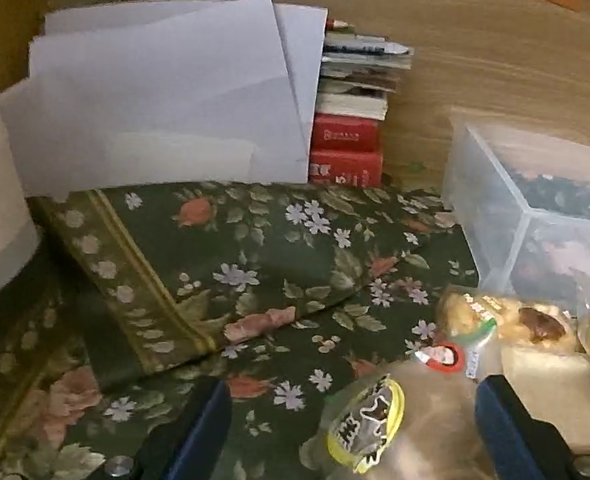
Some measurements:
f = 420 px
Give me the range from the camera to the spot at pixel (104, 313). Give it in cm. 22.7 cm
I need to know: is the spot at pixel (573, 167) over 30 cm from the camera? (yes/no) yes
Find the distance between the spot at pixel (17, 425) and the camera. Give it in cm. 15.4 cm
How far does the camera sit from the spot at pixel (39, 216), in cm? 21.5 cm
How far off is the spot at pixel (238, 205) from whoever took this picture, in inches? 10.1 in
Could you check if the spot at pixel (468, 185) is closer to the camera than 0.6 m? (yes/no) yes
